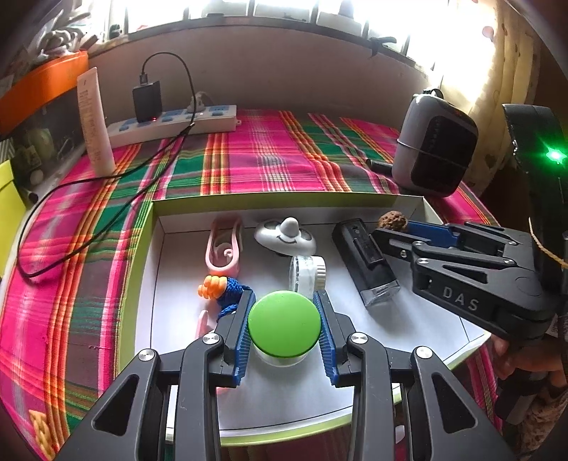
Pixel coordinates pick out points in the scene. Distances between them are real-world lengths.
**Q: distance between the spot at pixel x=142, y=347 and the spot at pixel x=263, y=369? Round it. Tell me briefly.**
Estimated: 0.07 metres.

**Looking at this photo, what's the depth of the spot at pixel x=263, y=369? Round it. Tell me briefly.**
0.11 metres from the camera.

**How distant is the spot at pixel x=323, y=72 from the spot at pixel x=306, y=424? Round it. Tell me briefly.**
Looks like 0.57 metres.

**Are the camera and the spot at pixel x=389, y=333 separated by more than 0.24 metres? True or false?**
false

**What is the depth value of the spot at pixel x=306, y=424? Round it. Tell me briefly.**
Estimated at 0.09 metres.

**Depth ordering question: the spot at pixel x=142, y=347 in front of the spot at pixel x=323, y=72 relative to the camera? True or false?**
true

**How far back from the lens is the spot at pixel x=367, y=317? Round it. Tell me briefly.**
0.13 metres or so.

